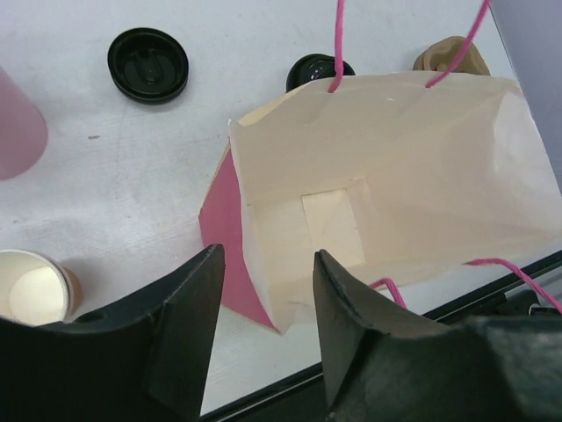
1. Estimate how much forward motion is left before the fingertips come level with the paper bag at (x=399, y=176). [cm]
around 19.2 cm
2. what sideways move puts the gripper in line with the paper bag? [cm]
13.3 cm to the right
